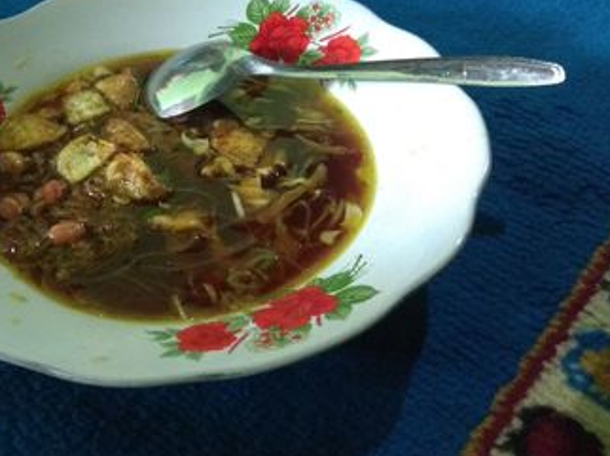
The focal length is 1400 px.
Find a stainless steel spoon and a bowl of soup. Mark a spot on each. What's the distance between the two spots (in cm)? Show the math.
Stainless steel spoon: at (239, 65), depth ≈ 58.0 cm
Bowl of soup: at (177, 195), depth ≈ 54.2 cm
Offset across the image ≈ 6.1 cm
Depth offset = 58.0 - 54.2 = 3.8 cm
Distance = sqrt(offset across the image^2 + depth offset^2) = sqrt(6.1^2 + 3.8^2) = 7.2 cm
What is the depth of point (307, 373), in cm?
47.1
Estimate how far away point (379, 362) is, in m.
0.471
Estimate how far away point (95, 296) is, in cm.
49.1
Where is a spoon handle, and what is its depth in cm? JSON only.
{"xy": [434, 72], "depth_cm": 51.4}
